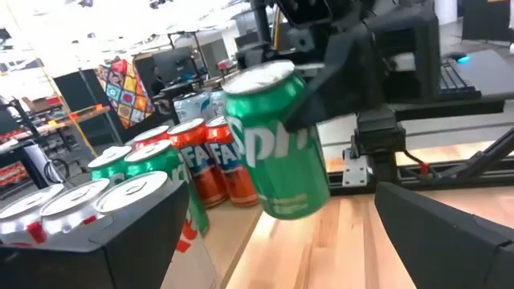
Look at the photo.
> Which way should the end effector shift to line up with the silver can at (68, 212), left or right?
left
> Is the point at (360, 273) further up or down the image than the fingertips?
down
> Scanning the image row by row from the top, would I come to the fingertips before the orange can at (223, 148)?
no
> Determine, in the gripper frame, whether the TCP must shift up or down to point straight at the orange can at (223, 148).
down
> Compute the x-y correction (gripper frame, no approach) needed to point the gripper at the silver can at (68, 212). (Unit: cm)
15.9 centimetres to the left and 6.1 centimetres down
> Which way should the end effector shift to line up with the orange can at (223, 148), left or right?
left
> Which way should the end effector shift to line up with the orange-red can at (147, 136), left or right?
left
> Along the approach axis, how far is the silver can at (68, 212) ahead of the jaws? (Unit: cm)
7.4 centimetres
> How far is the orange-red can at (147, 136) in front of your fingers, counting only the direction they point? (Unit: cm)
26.2 centimetres
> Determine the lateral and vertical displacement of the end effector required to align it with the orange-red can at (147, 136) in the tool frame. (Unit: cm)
17.4 centimetres to the left and 5.9 centimetres down
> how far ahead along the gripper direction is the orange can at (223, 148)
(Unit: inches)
8.2 inches
